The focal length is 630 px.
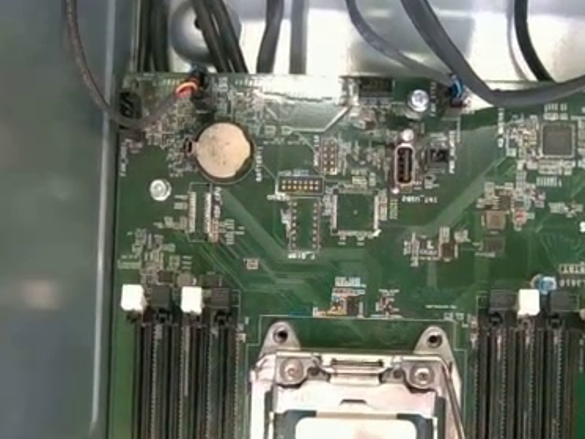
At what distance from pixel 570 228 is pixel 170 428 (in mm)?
162

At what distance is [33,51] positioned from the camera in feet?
0.599

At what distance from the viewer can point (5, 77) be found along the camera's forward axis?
16.7 centimetres

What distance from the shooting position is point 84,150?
21.6 cm

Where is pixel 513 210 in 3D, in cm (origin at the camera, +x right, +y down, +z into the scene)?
(8.1, -0.3, 22.5)

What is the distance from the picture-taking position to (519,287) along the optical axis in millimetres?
221

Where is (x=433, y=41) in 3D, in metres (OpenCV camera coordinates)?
(0.042, -0.053, 0.189)

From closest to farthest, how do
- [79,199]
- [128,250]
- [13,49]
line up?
[13,49] → [79,199] → [128,250]

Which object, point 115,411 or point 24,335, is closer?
point 24,335

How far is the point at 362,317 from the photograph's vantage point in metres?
0.224

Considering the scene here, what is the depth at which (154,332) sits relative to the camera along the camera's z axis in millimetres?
227

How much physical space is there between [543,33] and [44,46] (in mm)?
180

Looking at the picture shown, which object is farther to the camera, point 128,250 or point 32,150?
point 128,250

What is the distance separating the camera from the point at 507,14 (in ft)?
0.810

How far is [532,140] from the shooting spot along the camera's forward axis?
0.747 ft

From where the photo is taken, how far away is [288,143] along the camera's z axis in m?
0.234

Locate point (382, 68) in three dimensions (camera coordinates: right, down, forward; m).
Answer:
(0.035, -0.058, 0.247)

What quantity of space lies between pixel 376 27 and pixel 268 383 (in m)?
0.143

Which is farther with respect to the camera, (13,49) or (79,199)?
(79,199)

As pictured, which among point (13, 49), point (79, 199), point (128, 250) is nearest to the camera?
point (13, 49)

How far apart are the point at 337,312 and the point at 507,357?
0.063 metres

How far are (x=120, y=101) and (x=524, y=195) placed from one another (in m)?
0.150

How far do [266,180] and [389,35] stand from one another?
3.02 inches
